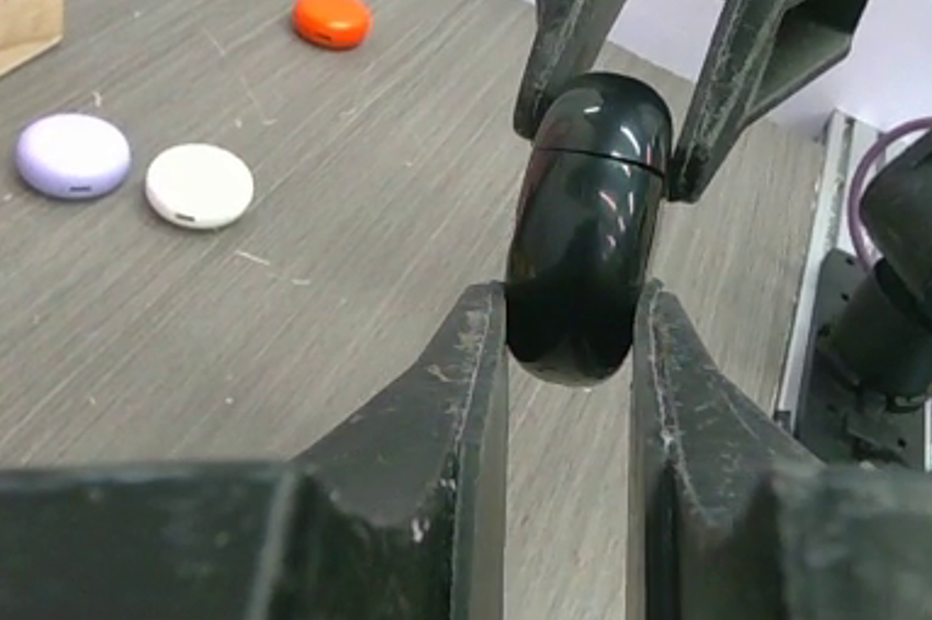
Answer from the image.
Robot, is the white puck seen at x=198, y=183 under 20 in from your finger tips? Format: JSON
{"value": true}
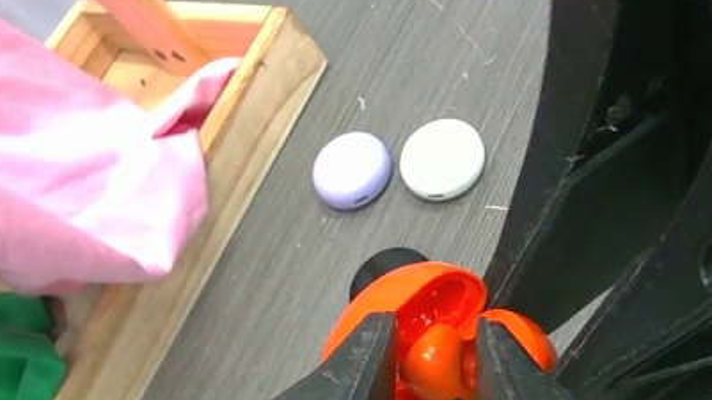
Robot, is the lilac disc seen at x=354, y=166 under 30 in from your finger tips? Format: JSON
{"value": true}
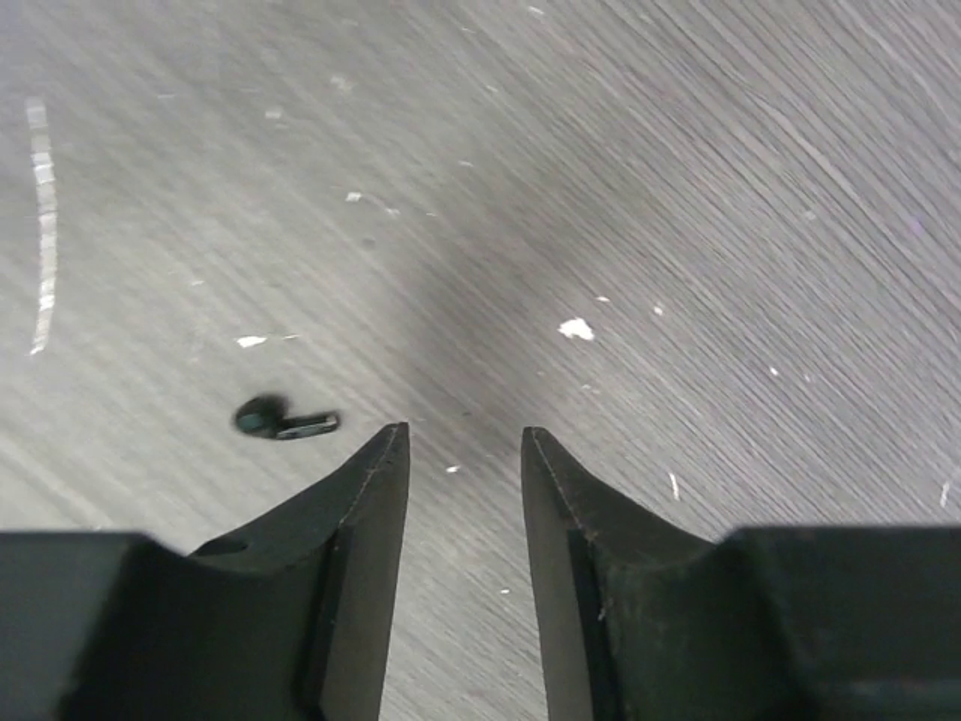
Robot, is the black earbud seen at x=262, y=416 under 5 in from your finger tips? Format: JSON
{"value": true}
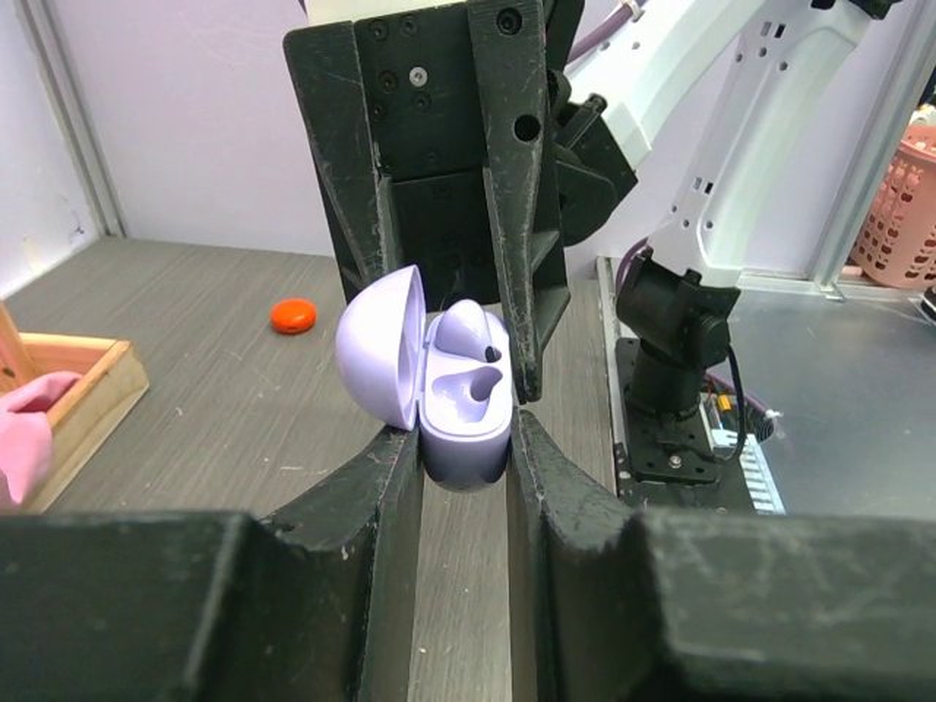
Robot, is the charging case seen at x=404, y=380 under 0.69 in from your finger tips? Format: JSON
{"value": false}
